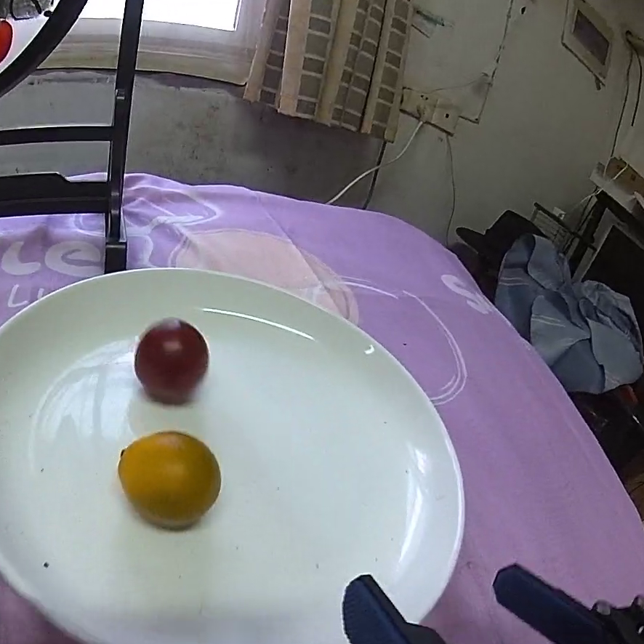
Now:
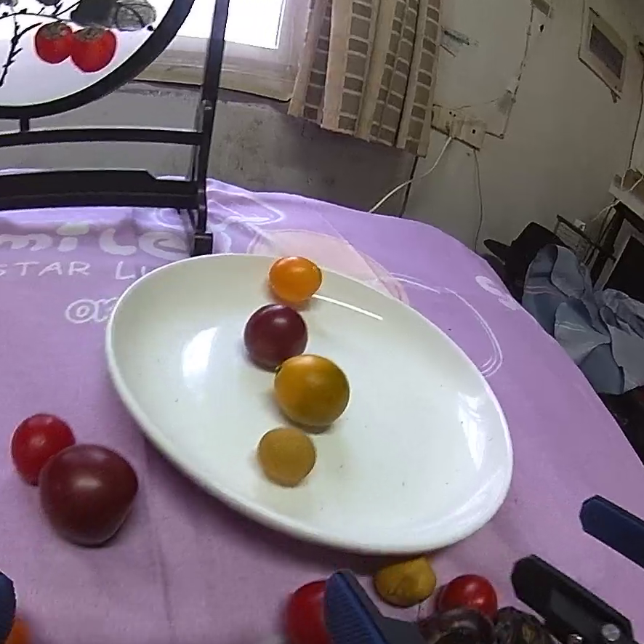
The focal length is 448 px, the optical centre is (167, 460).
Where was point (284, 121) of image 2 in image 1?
[241, 106]
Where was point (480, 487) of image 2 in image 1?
[415, 568]
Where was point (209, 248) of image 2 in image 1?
[122, 260]
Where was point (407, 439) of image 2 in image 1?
[331, 501]
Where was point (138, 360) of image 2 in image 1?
out of view
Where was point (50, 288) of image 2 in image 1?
out of view
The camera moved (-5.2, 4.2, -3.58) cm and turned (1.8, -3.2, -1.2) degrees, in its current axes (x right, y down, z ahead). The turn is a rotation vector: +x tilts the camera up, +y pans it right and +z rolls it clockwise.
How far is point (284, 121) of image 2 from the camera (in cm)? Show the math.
In image 1: (241, 106)
Lens distortion: too large to triangulate
Depth by eye ≈ 79.5 cm
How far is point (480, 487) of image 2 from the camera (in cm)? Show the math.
In image 1: (415, 568)
Lens distortion: too large to triangulate
Depth by eye ≈ 20.3 cm
